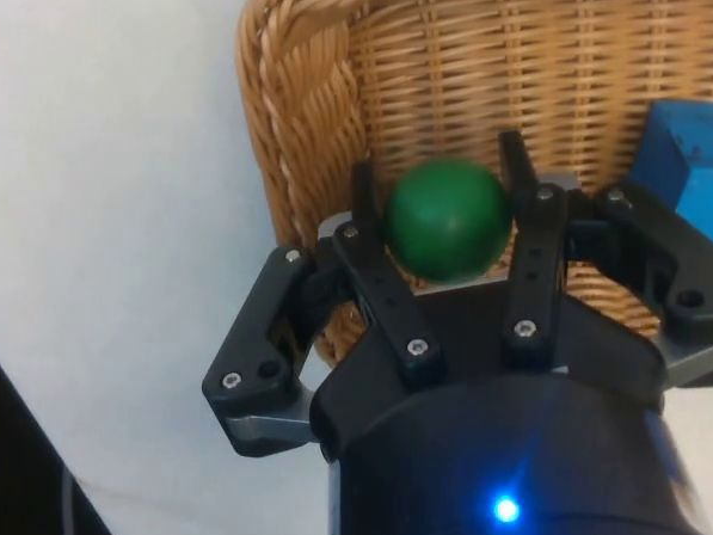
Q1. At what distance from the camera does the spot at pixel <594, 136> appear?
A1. 293 millimetres, roughly.

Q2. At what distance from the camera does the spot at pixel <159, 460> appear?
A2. 483 millimetres, roughly.

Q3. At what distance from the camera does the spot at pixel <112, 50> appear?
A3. 304 millimetres, roughly.

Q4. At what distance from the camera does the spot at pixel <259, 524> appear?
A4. 522 millimetres, roughly.

